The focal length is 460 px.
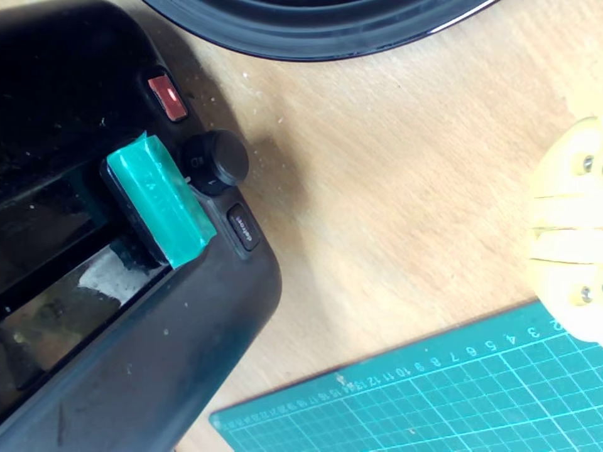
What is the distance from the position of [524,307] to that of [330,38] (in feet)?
0.652

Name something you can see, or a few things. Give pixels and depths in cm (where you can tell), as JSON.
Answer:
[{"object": "lever", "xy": [160, 198], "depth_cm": 21.8}, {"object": "red button", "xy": [167, 96]}, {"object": "black knob", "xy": [217, 162], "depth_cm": 26.5}, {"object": "defrost button", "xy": [243, 229]}]

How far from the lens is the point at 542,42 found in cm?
23.1

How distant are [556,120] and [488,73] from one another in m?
0.041

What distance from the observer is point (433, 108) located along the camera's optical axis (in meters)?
0.266

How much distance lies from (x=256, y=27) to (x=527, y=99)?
0.147 m

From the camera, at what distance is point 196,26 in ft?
0.907

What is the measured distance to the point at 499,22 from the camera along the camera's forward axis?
23.4 centimetres

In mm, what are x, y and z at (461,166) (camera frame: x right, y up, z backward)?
(91, 34, -275)

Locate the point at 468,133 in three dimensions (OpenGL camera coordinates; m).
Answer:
(0.090, 0.050, -0.265)

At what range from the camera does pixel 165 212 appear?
0.721 feet

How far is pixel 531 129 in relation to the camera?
25.1 centimetres

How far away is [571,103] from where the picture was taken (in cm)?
23.8

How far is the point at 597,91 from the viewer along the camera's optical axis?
23.1cm
